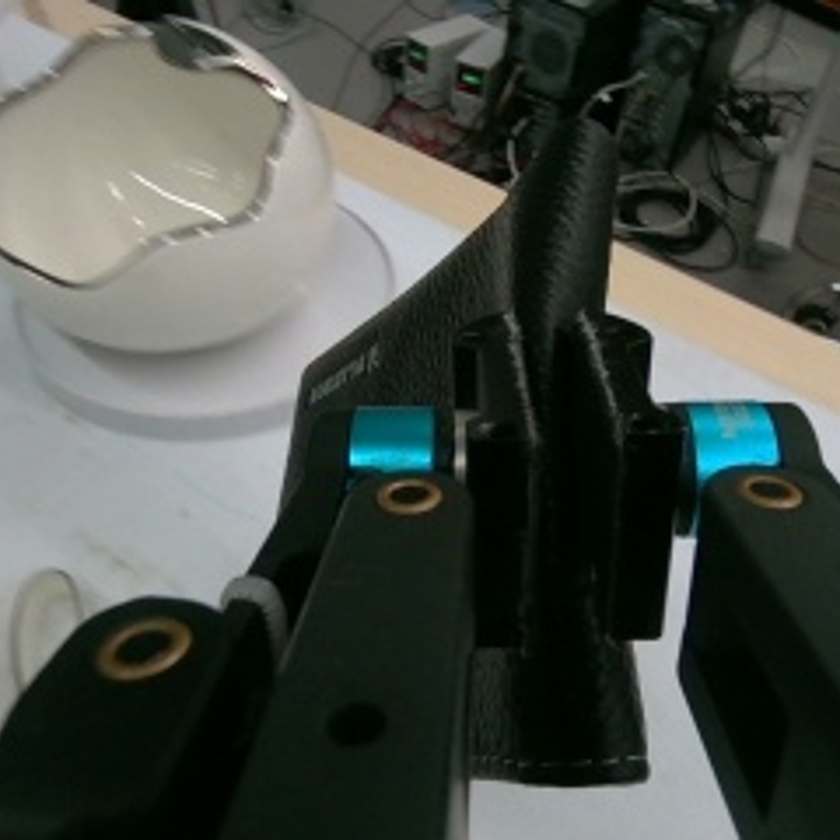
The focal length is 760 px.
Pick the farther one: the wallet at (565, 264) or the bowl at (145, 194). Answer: bowl
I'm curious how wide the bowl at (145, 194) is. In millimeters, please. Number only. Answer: 121
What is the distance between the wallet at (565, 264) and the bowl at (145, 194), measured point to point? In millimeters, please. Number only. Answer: 241
